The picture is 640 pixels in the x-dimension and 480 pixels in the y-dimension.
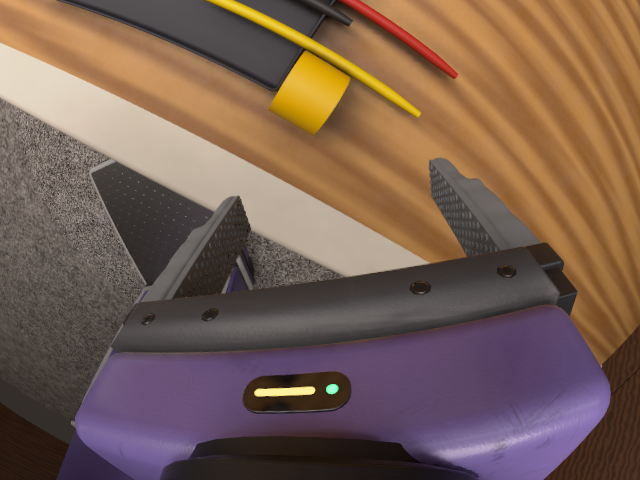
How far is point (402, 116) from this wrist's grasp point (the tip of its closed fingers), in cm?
21.1

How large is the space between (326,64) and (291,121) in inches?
2.53

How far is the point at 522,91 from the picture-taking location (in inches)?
12.62

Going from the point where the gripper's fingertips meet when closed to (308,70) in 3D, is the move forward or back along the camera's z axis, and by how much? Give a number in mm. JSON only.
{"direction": "forward", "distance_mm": 72}

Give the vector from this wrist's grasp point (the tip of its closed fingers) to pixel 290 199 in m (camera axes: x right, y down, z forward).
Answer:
(-0.044, -0.023, 0.201)

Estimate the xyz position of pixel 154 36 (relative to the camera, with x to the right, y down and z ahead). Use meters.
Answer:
(-0.184, -0.227, 0.277)

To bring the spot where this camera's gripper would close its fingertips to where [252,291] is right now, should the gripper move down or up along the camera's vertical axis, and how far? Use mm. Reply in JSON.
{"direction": "down", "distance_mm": 39}

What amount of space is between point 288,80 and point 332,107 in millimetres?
46

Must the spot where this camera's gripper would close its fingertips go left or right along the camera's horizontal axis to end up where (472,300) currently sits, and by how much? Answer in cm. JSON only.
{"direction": "right", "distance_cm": 2.2}

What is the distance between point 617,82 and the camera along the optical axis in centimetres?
30.0

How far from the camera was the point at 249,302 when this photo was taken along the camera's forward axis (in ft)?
0.25

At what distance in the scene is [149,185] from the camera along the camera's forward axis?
3.694ft

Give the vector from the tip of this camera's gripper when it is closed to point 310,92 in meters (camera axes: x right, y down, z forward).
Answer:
(-0.017, -0.103, 0.078)

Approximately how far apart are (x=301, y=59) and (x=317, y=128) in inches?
2.61

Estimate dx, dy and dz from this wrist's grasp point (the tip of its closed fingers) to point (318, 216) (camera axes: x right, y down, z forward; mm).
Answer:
(-11, -3, 214)

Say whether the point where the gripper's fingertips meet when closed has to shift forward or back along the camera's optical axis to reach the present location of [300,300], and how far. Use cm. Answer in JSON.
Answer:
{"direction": "back", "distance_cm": 11.0}

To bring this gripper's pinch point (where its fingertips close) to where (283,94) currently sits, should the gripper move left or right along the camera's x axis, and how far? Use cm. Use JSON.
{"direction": "left", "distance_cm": 4.1}

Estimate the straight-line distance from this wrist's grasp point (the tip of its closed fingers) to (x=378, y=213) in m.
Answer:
0.23

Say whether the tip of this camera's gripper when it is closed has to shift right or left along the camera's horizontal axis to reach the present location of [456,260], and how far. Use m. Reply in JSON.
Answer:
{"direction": "right", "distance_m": 0.024}

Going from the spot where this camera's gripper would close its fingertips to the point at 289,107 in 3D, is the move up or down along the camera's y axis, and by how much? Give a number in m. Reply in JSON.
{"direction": "up", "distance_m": 0.093}
